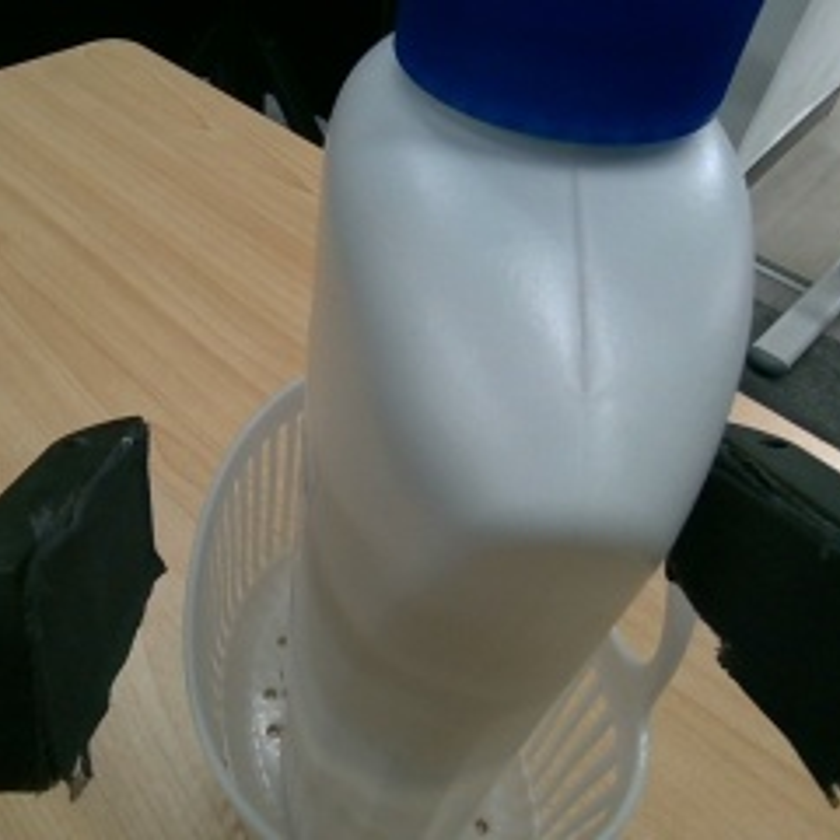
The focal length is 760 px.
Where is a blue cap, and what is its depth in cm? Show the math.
Position in the image: (575, 61)
Edge pixels: (407, 73), (733, 73)
Span in pixels = 733 - 407 = 326 px
Actual span: about 3.2 cm
Distance from the camera = focal length * actual span / span in pixels = 760 * 3.2 / 326 = 7.5 cm
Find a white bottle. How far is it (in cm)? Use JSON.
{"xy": [523, 421], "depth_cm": 7.0}
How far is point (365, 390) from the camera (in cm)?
8.1
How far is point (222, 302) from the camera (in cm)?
36.9
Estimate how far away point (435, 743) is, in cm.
12.6
